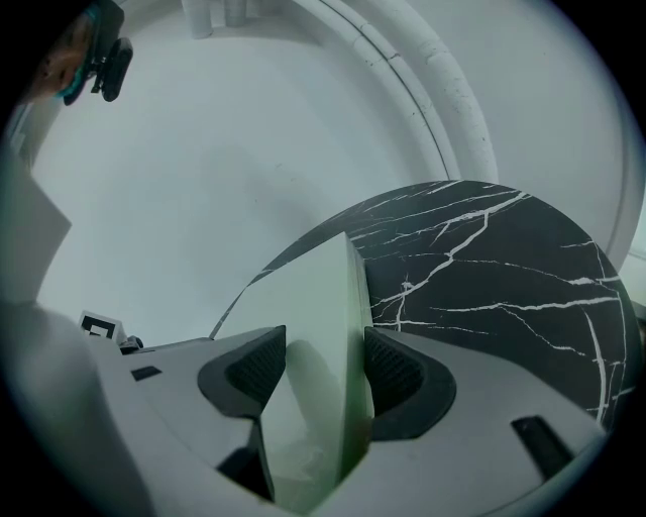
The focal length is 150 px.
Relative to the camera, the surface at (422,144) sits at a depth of 418 mm.
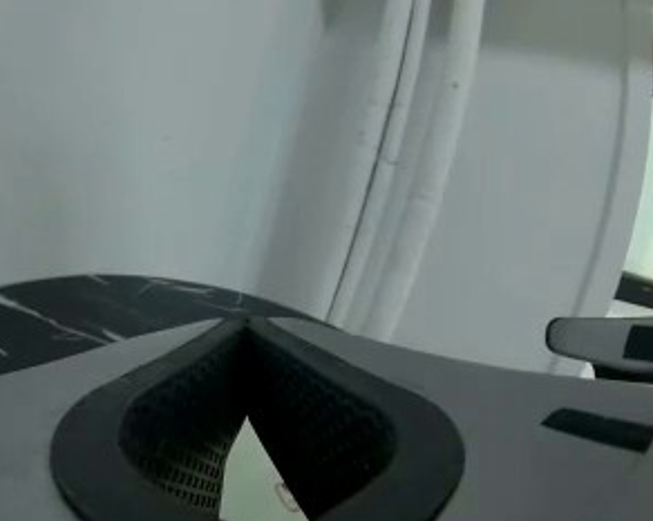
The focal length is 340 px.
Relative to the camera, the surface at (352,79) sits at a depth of 1041 mm.
